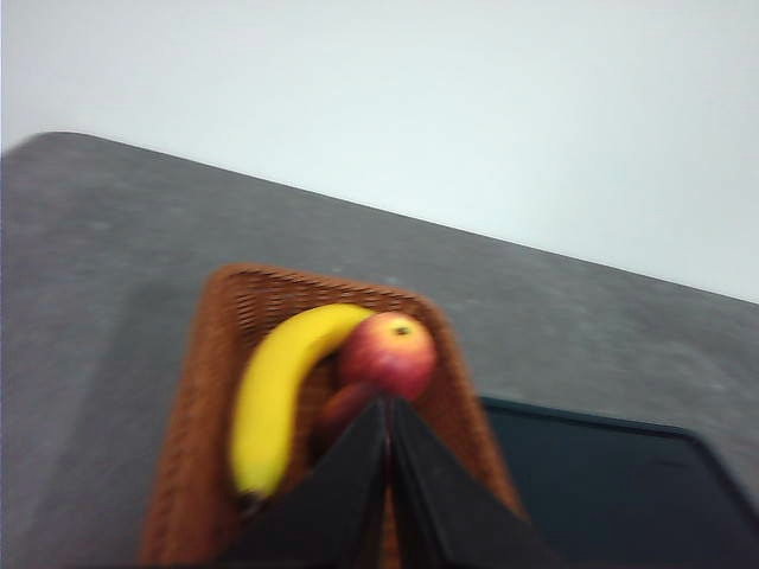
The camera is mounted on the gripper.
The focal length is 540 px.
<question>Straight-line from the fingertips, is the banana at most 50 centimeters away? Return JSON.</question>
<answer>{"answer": true}</answer>
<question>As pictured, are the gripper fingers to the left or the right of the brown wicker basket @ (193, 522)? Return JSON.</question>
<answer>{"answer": "right"}</answer>
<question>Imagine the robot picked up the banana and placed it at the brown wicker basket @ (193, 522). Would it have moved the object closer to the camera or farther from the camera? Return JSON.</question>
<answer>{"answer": "closer"}</answer>
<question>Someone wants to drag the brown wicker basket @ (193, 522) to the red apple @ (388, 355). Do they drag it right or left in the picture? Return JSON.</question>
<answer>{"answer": "right"}</answer>
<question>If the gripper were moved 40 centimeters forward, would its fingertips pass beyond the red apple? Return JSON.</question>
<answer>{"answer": true}</answer>
